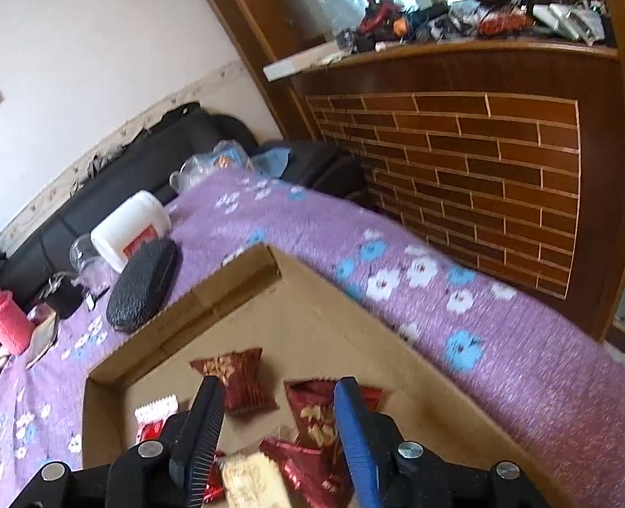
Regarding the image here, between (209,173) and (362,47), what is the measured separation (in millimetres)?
657

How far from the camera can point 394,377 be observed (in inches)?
6.98

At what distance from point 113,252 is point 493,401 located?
47.5 cm

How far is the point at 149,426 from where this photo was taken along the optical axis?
19.3 centimetres

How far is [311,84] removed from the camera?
109.5 cm

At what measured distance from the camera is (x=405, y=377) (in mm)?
165

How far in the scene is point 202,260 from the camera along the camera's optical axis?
37.7 cm

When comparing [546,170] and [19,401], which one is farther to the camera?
[546,170]

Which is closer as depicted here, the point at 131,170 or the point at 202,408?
the point at 202,408

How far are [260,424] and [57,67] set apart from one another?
71.90 inches

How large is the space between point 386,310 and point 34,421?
16.08 inches

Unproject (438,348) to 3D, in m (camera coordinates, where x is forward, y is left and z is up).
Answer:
(0.179, -0.074, -0.052)

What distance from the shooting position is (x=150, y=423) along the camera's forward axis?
0.196 m

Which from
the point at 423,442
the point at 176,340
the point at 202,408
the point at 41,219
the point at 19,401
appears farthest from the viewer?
the point at 41,219

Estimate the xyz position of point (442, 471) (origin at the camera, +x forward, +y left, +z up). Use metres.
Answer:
(0.064, -0.033, -0.051)

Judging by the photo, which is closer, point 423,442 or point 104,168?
point 423,442

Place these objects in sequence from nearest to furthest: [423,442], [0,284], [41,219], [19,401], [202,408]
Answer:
[202,408] < [423,442] < [19,401] < [0,284] < [41,219]

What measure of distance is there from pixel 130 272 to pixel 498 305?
1.238 ft

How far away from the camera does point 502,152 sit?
65.2cm

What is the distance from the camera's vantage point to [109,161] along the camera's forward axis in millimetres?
1339

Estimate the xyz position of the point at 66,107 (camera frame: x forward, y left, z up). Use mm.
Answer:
(1198, 1149, 768)

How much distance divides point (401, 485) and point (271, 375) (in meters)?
0.163

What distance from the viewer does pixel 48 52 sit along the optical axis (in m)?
1.044
